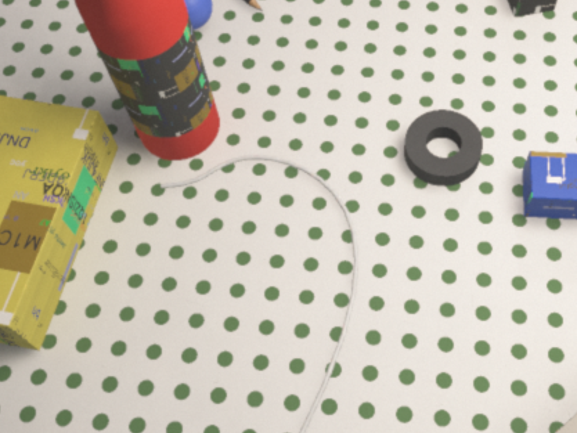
Question: Guess how far pixel (175,58) is from the lens. (Unit: m) Just the number.
Answer: 0.608

Question: Going by depth from the camera, is pixel (520,8) the nearer one relative to the bottle near (137,18)?
Answer: Nope.

Question: From the camera, how far is pixel (375,158)? (Unit: m) Just the number.
Answer: 0.709

Question: Pixel (18,119): more than 0.3 metres from the lens or not?
Answer: Yep.

Question: I'd like the distance from the camera to pixel (343,375). (Unit: m) Just the number.
Answer: 0.625

Question: How far off is pixel (172,408) from whoever took this picture? (Unit: m) Just the number.
Answer: 0.627

Question: Find the depth of pixel (213,53). (Unit: m) Just the number.
Answer: 0.778

